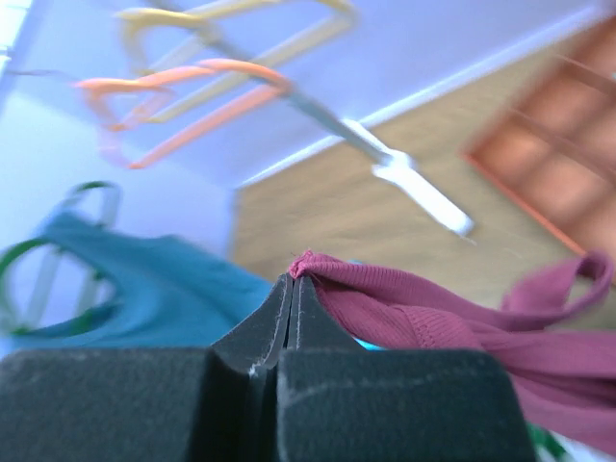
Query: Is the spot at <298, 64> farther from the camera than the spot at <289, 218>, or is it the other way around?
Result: The spot at <289, 218>.
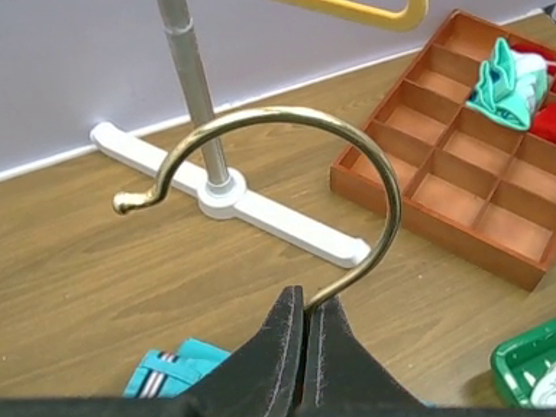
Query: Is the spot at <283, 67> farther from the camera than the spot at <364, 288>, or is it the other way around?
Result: The spot at <283, 67>.
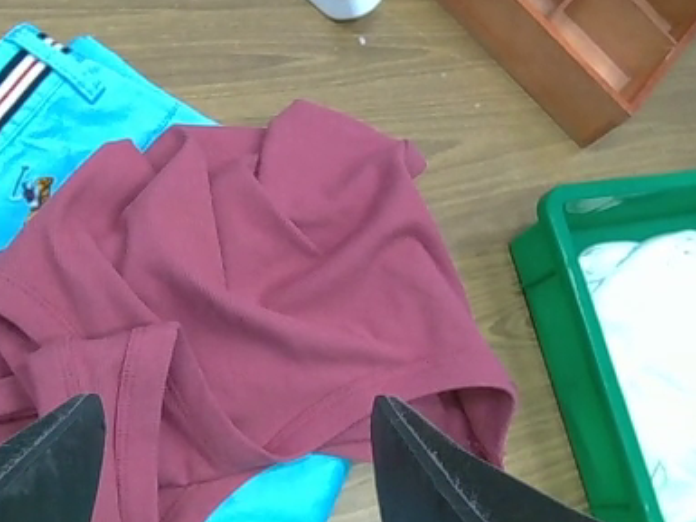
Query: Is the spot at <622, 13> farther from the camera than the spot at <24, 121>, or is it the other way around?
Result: The spot at <622, 13>.
